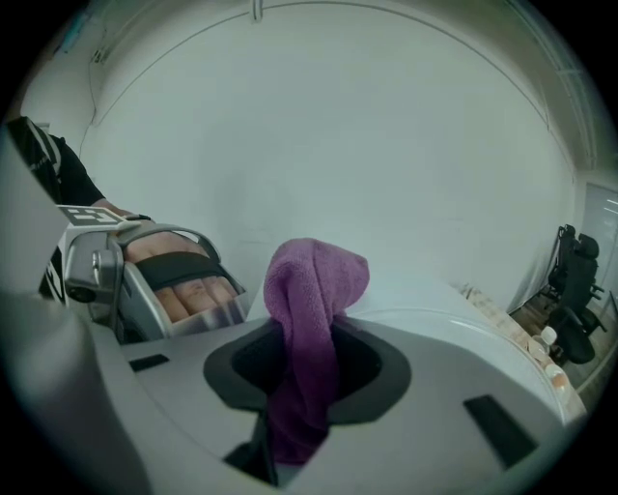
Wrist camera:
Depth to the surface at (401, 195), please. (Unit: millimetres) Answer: 460
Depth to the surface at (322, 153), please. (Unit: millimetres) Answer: 435
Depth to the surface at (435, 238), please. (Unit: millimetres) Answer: 498
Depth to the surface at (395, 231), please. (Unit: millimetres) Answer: 503
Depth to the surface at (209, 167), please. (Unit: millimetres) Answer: 465
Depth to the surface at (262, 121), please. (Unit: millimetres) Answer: 404
